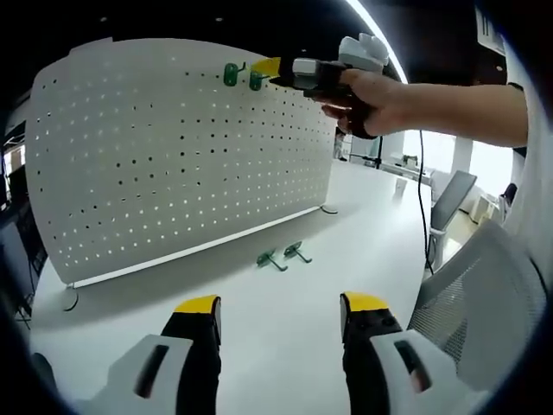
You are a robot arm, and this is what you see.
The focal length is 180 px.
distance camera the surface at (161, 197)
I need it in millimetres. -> Depth: 241 mm.
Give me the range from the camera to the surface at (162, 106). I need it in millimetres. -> Its depth is about 189 mm.
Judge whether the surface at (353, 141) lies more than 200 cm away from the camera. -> Yes.
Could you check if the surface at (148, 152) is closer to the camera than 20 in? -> Yes.
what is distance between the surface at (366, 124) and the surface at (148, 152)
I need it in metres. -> It's about 0.307 m.
